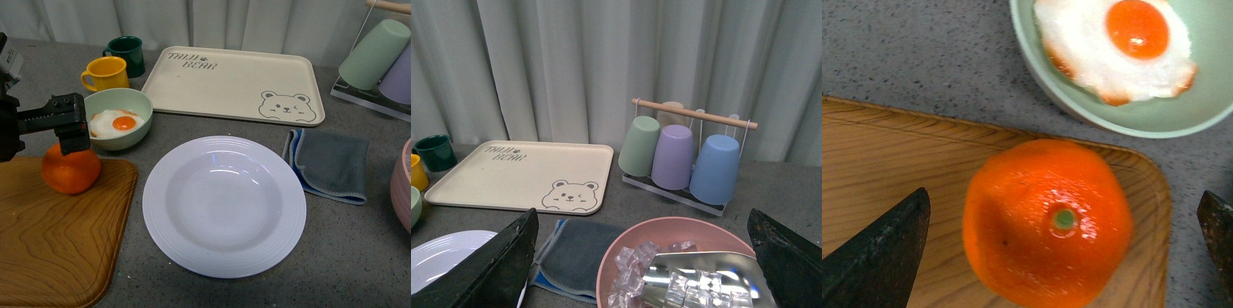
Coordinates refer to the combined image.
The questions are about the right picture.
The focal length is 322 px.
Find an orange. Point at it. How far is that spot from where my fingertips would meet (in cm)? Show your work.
Where the fingertips would meet: at (1064, 201), depth ≈ 10.2 cm
Orange: at (1047, 223), depth ≈ 11.3 cm
Forward = object depth - fingertip depth = 11.3 - 10.2 = 1.1 cm
Right of the fingertips ≈ -0.5 cm
Down from the fingertips ≈ 1.0 cm
Total distance = √(forward² + right² + down²) = √(1.1² + (-0.5)² + 1.0²) = 1.6 cm
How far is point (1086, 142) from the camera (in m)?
0.19
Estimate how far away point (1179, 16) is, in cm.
19.5
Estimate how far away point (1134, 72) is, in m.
0.18
